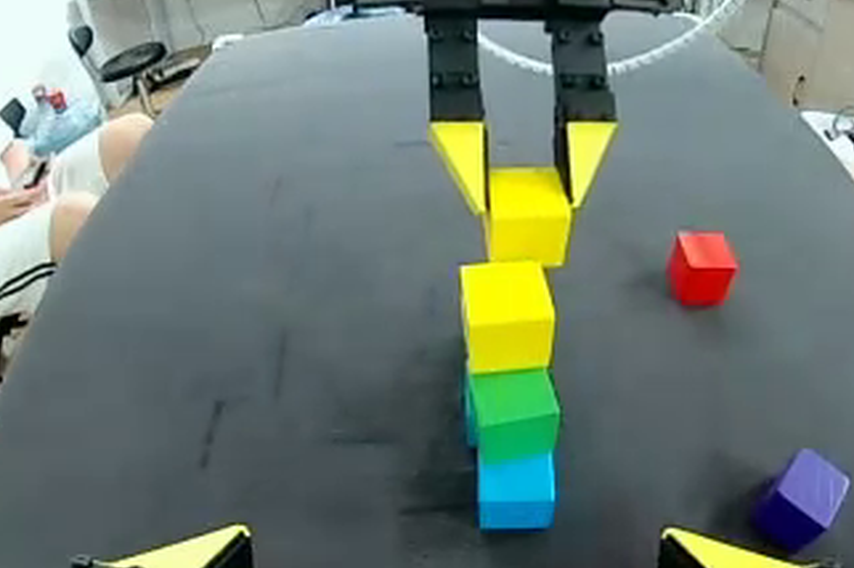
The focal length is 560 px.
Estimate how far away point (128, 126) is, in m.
1.012
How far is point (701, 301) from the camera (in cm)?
30.7
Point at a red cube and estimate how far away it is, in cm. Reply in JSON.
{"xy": [701, 261], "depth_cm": 29.0}
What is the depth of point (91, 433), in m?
0.268
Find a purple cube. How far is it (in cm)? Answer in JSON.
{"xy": [794, 513], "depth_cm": 19.7}
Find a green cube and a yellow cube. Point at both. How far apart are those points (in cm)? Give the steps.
Green cube: at (513, 402), depth: about 20.3 cm
Yellow cube: at (507, 309), depth: about 19.4 cm
Gap across the image: about 3.4 cm
Depth gap = 20.3 - 19.4 = 0.9 cm
Total distance = sqrt(gap across the image^2 + depth gap^2) = sqrt(3.4^2 + 0.9^2) = 3.5 cm
